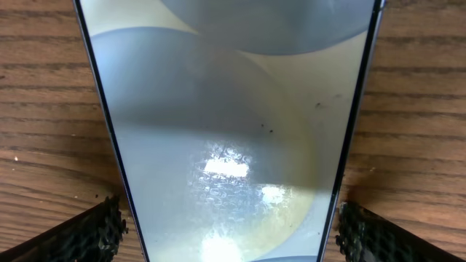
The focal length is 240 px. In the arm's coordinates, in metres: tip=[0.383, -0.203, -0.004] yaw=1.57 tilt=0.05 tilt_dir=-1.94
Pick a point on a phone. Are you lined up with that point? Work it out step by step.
Phone: pixel (230, 76)
Where the gripper would land: (231, 214)
Offset right in the image: about -0.001 m
Offset up in the image: about 0.056 m
Image right, in the arm's axes = (cos(yaw), sin(yaw)) = (cos(1.57), sin(1.57)) = (0.001, 1.000)
Image up, in the arm's axes = (-sin(yaw), cos(yaw)) = (-1.000, 0.001)
Move = offset right * image right + offset up * image up = -0.001 * (0.001, 1.000) + 0.056 * (-1.000, 0.001) = (-0.056, -0.001) m
Target = tip + move = (0.383, -0.203) + (-0.056, -0.001) = (0.327, -0.204) m
Distance to move = sqrt((-0.056)^2 + (-0.001)^2) = 0.056 m
Lined up (within 0.02 m)? 0.056 >= 0.02, so no
